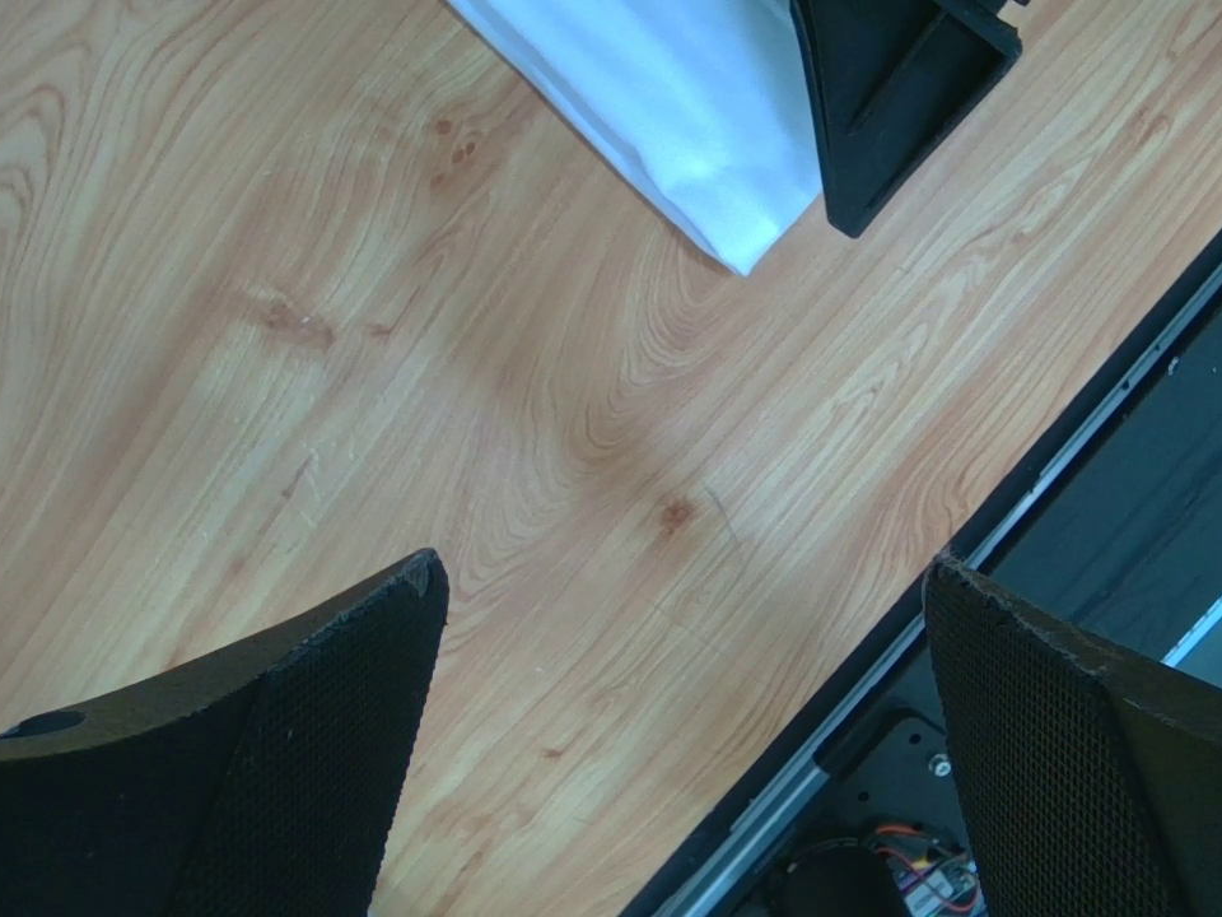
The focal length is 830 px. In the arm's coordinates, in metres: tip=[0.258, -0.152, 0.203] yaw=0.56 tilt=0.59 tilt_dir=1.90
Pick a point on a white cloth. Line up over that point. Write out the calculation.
White cloth: at (671, 74)
Spot straight below the gripper: (610, 370)
Offset right in the image ~ 0.023 m
Offset up in the image ~ 0.111 m
Image right, in the arm's axes = (cos(yaw), sin(yaw)) = (cos(0.56), sin(0.56)) = (0.847, 0.531)
Image up, in the arm's axes = (-sin(yaw), cos(yaw)) = (-0.531, 0.847)
Move = offset right * image right + offset up * image up = 0.023 * (0.847, 0.531) + 0.111 * (-0.531, 0.847) = (-0.039, 0.106) m
New position = tip + move = (0.258, -0.152) + (-0.039, 0.106) = (0.219, -0.046) m
Length of the move = sqrt((-0.039)**2 + 0.106**2) = 0.113 m
Lined up before the move (within 0.02 m)? 0.113 >= 0.02, so no
